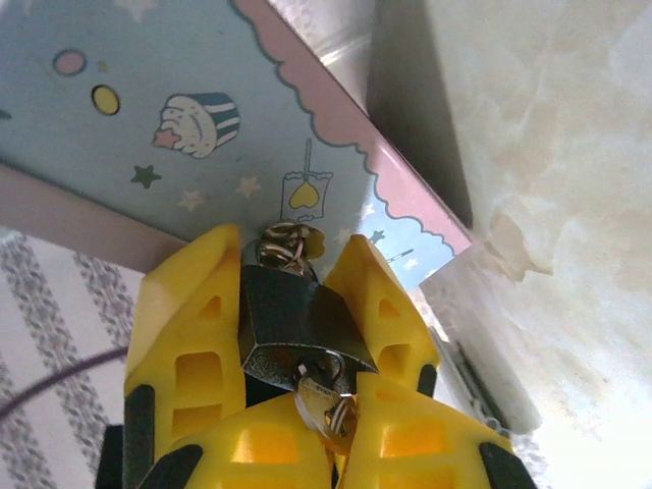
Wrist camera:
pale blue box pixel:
<153, 111>
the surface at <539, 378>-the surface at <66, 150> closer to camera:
The surface at <66, 150>.
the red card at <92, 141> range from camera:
No red card visible.
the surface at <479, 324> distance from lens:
9.8 inches.
